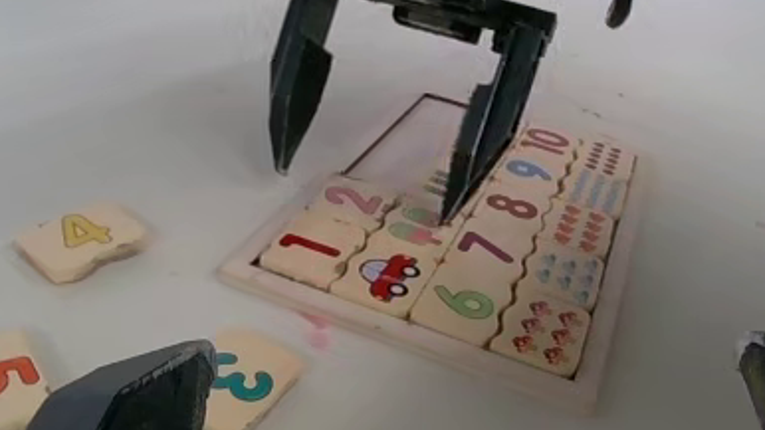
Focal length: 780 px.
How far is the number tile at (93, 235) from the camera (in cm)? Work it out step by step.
True size ≈ 3.8 cm
Endpoints: (32, 264), (135, 216)
Apparent size = √((135 − 32)² + (264 − 216)²) = 114 px
Distance = focal length × true size / apparent size = 780 × 3.8 / 114 = 26.0 cm
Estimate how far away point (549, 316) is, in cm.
26.4
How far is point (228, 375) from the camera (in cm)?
21.7
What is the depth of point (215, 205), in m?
0.290
